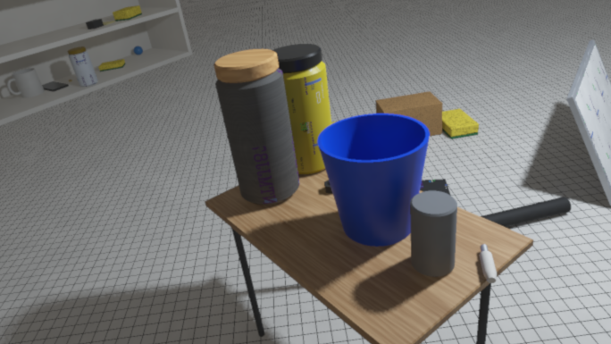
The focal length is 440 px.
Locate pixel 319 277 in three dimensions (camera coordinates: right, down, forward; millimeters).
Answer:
(11, 87, 368)

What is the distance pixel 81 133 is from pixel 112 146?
19.6 cm

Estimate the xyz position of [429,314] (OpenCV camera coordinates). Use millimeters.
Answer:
(88, 102, 323)

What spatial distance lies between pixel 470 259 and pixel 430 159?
0.579 metres

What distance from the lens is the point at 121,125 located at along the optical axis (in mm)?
1334

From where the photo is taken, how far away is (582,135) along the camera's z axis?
2.264ft

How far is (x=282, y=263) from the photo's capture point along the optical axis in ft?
1.275

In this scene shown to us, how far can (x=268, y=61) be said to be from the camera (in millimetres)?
403

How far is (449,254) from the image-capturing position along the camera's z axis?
0.344m

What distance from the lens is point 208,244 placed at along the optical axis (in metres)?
0.766

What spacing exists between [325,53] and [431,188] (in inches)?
42.65

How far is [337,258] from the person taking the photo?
38.5cm

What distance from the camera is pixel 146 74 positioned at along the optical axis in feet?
5.980
